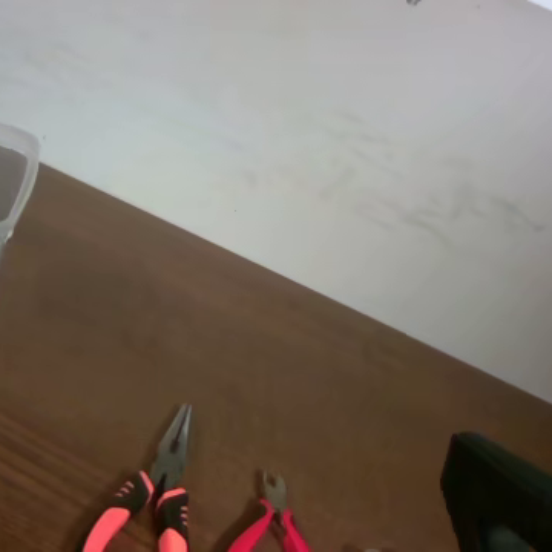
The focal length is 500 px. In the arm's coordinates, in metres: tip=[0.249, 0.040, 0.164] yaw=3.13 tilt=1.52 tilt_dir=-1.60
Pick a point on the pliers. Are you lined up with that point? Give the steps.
Pliers: at (157, 491)
Spot straight below the gripper: below the image
Gap right in the image ≈ 0.036 m
Gap up in the image ≈ 0.127 m
Image right, in the arm's axes = (cos(yaw), sin(yaw)) = (cos(3.13), sin(3.13)) = (-1.000, 0.012)
Image up, in the arm's axes = (-sin(yaw), cos(yaw)) = (-0.012, -1.000)
Move = gap right × image right + gap up × image up = 0.036 × (-1.000, 0.012) + 0.127 × (-0.012, -1.000) = (-0.038, -0.127) m
Goal = tip + move = (0.249, 0.040) + (-0.038, -0.127) = (0.211, -0.087) m
Distance to move = √((-0.038)² + (-0.127)²) = 0.133 m
Lined up (within 0.02 m)? 0.133 ≥ 0.02, so no
